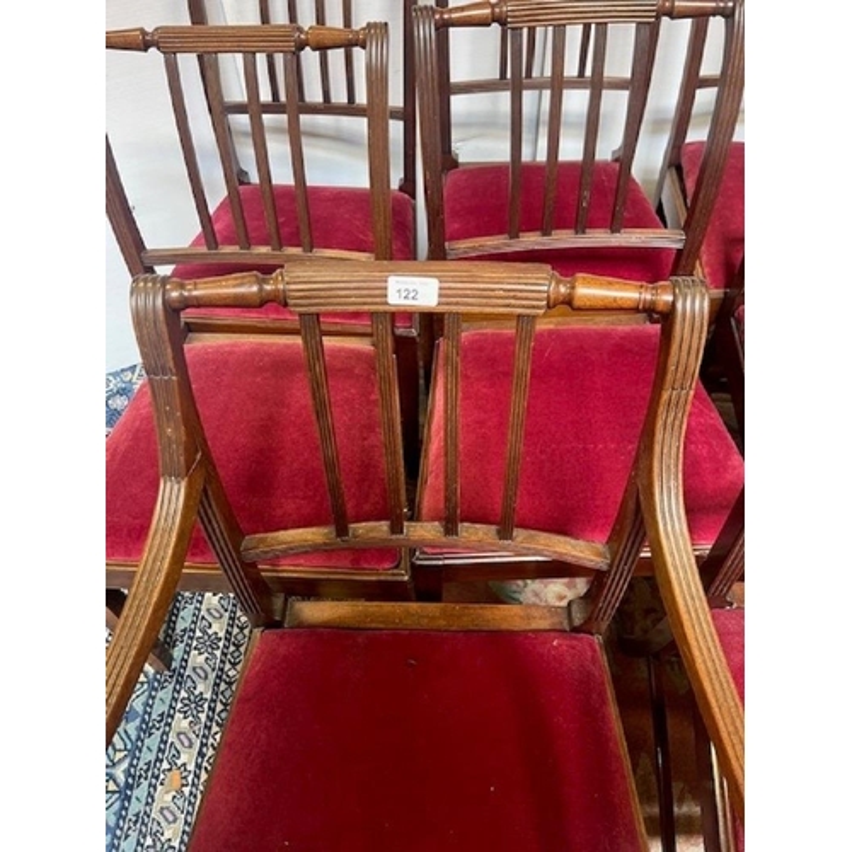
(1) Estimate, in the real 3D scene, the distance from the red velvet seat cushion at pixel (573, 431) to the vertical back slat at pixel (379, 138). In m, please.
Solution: roughly 0.47 m
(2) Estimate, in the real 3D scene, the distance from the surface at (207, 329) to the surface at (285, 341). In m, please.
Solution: roughly 0.13 m
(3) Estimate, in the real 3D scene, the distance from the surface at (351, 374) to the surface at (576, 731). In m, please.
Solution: roughly 0.62 m
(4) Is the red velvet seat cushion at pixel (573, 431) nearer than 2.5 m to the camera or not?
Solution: yep
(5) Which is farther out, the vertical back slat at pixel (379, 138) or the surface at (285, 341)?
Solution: the surface at (285, 341)
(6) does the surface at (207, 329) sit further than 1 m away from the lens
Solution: yep
